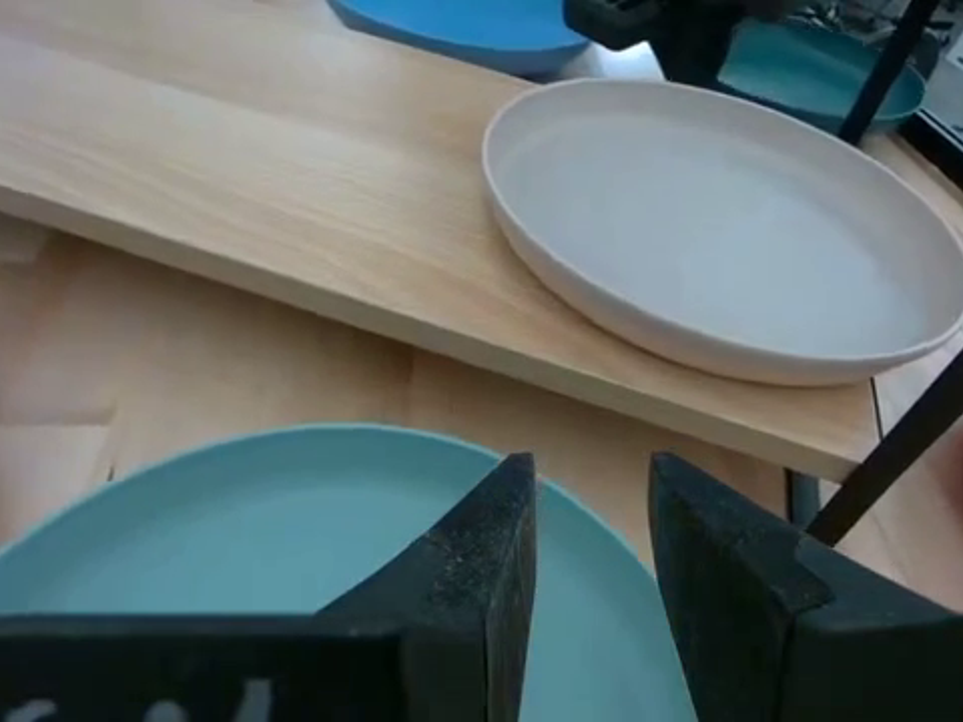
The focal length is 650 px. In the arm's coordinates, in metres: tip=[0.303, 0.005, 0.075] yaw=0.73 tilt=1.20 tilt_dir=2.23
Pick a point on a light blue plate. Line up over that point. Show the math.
Light blue plate: pixel (249, 528)
Spot straight below the gripper: (517, 690)
Error right in the picture ≈ -0.080 m
Error up in the picture ≈ 0.038 m
Picture right, in the arm's axes = (cos(yaw), sin(yaw)) = (cos(0.73), sin(0.73)) = (0.745, 0.667)
Picture up, in the arm's axes = (-sin(yaw), cos(yaw)) = (-0.667, 0.745)
Move = error right × picture right + error up × picture up = -0.080 × (0.745, 0.667) + 0.038 × (-0.667, 0.745) = (-0.085, -0.025) m
Target = tip + move = (0.303, 0.005) + (-0.085, -0.025) = (0.218, -0.020) m
Length of the move = √((-0.085)² + (-0.025)²) = 0.089 m
Lined up before the move (within 0.02 m)? 0.089 ≥ 0.02, so no
